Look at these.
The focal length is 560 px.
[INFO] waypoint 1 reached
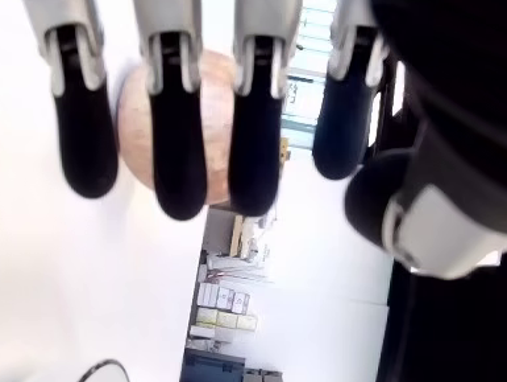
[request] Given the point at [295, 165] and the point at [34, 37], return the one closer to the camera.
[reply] The point at [34, 37]
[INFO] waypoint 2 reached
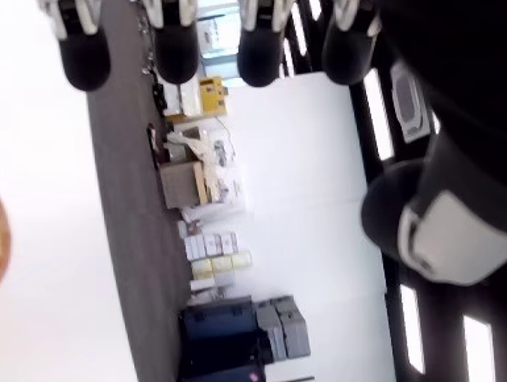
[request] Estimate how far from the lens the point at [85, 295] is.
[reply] 54.2 centimetres
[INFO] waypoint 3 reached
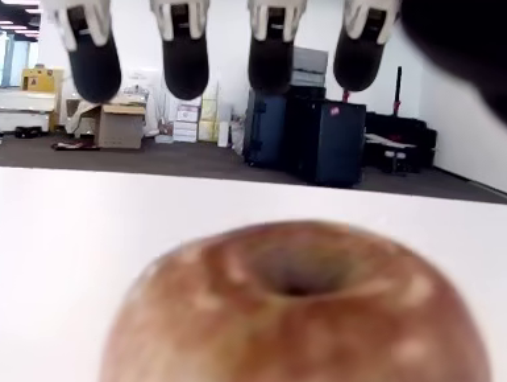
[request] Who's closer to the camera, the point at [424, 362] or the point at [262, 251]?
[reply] The point at [424, 362]
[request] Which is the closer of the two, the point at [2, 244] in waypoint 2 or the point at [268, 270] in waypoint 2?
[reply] The point at [2, 244] in waypoint 2
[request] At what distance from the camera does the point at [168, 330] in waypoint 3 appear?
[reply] 8.8 centimetres
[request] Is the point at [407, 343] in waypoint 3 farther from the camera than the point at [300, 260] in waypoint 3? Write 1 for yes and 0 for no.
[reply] 0
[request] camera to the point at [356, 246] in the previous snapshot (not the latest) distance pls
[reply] 541.2 centimetres
